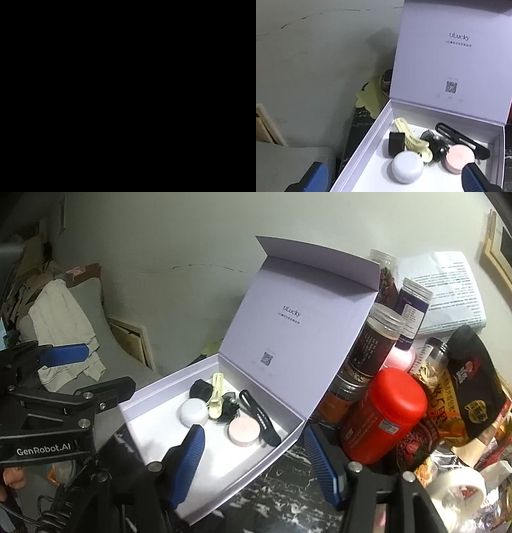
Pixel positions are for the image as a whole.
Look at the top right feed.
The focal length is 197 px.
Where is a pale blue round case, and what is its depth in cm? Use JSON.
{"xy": [407, 168], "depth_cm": 29.5}
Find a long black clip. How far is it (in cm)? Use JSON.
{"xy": [461, 139], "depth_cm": 34.7}
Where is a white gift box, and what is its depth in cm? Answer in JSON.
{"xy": [357, 176], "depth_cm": 31.3}
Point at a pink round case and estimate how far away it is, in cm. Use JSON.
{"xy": [459, 158], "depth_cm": 31.2}
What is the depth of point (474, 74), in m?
0.32
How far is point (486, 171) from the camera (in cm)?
31.0
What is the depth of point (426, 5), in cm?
32.7
